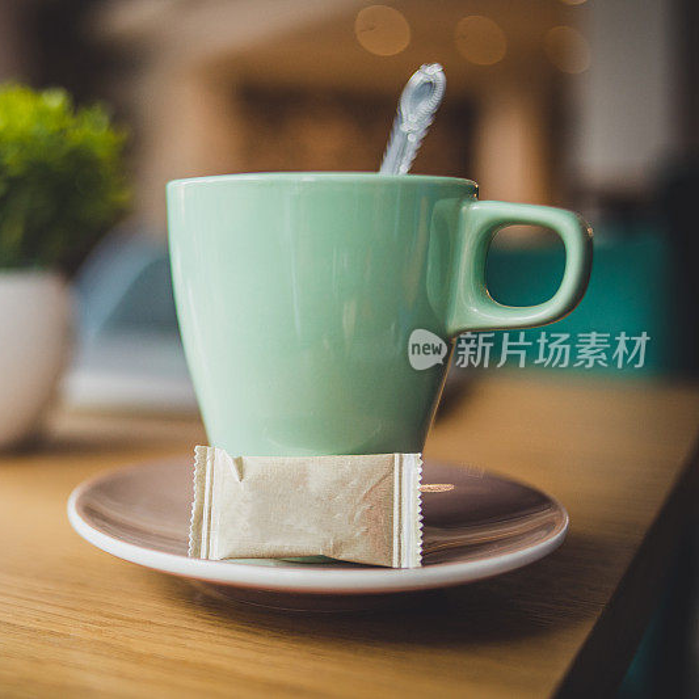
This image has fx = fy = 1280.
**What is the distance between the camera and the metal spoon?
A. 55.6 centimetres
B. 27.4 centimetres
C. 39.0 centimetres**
C

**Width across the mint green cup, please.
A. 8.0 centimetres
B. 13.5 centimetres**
A

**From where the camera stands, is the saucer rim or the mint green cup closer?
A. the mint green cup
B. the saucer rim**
B

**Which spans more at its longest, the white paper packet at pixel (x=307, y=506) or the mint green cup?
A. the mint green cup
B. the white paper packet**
A

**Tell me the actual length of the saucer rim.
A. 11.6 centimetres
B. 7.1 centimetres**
A

